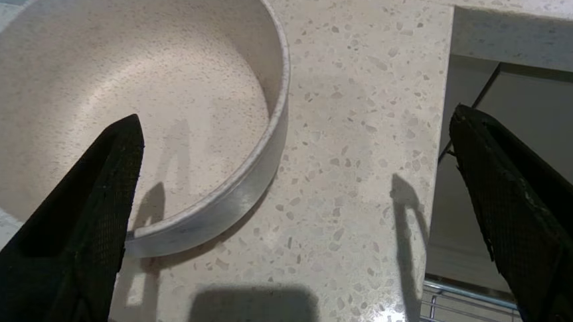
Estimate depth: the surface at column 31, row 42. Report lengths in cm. 16.6
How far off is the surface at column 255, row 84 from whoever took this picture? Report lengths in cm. 20.3
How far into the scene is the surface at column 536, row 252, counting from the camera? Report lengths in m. 0.086
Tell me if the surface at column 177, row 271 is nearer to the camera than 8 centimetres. no
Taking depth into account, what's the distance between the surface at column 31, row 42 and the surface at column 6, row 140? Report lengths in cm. 4.1
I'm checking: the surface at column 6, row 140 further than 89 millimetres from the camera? yes
